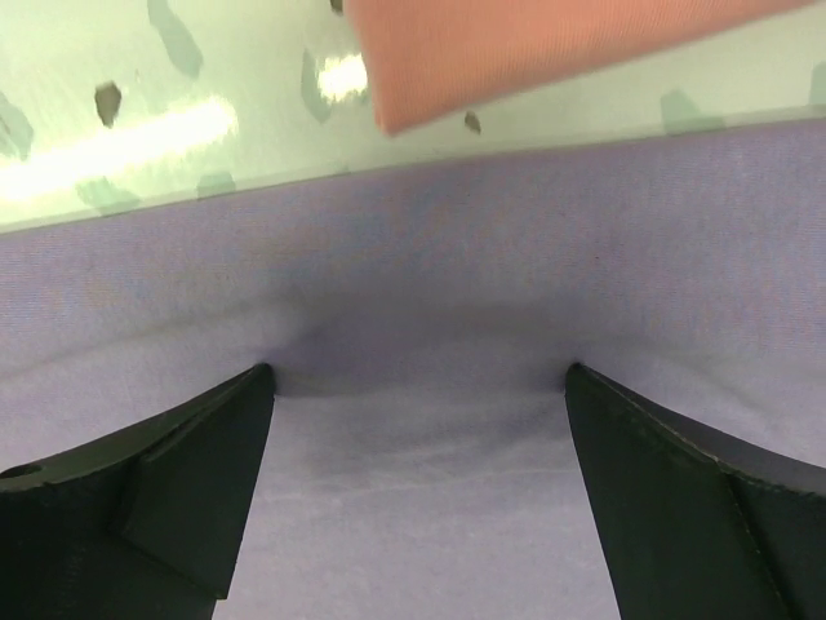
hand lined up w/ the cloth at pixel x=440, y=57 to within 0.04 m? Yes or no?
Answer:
no
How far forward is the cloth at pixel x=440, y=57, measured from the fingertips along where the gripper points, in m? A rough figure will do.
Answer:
0.01 m ahead.
